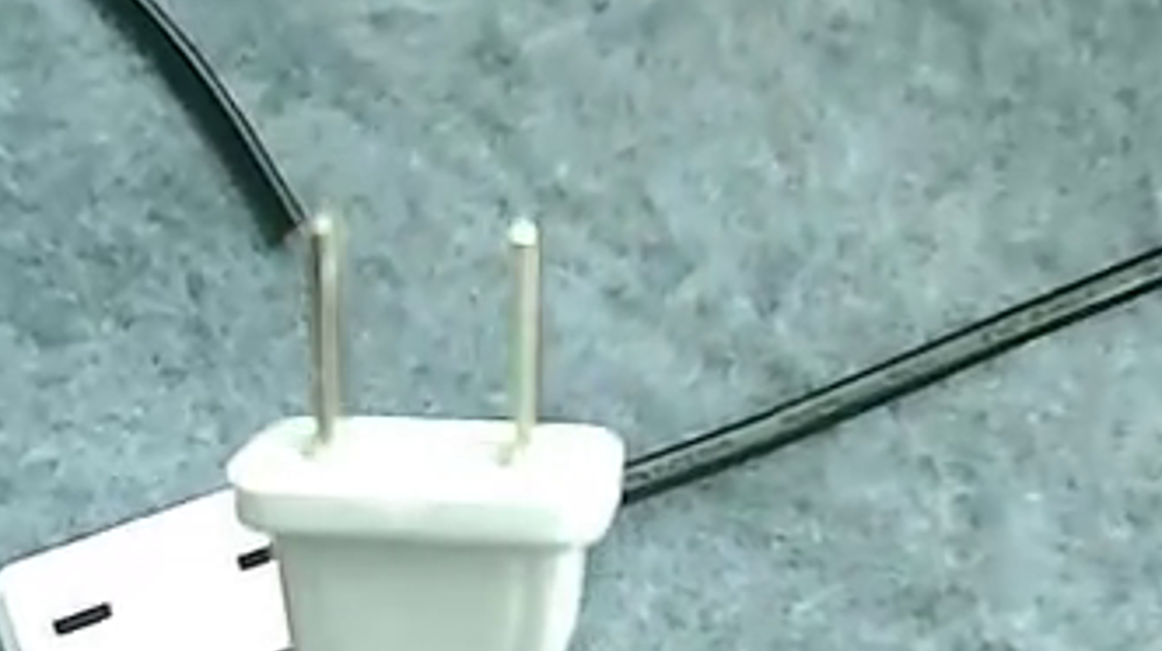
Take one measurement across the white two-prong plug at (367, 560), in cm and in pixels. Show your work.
Physical span ≈ 2.2 cm
Opposite edges: (251, 526), (576, 623)
Span in pixels = √((576 − 251)² + (623 − 526)²) = 339 px
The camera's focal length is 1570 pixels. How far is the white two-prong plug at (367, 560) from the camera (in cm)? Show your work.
Depth = focal length × physical span / span in pixels = 1570 × 2.2 / 339 = 10.2 cm
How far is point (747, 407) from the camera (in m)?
0.21
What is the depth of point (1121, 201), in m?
0.22
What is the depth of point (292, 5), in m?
0.21
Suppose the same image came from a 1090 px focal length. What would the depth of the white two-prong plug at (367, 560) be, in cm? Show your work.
Depth = focal length × physical span / span in pixels = 1090 × 2.2 / 339 = 7.1 cm
